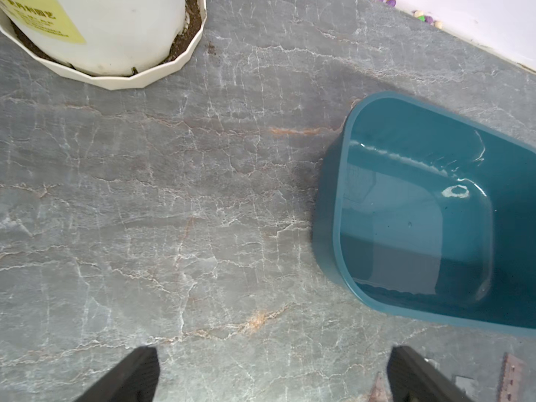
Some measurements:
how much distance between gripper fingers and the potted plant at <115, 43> about 8.5 in
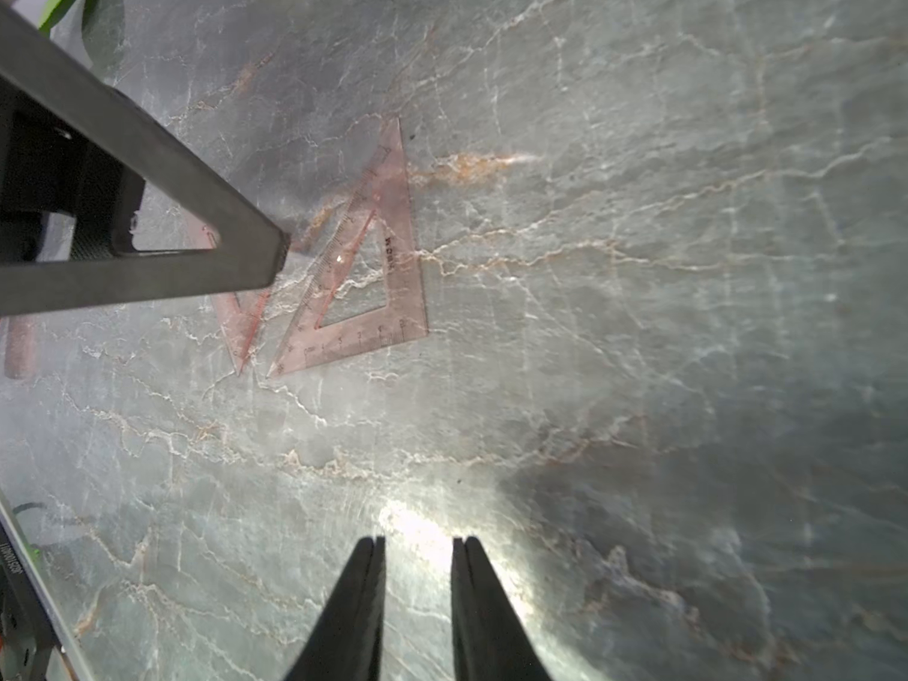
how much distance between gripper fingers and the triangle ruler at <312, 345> about 4.0 in
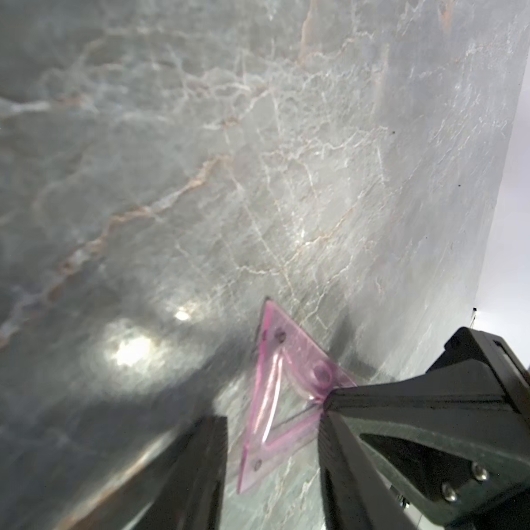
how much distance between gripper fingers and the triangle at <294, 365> about 1.3 in
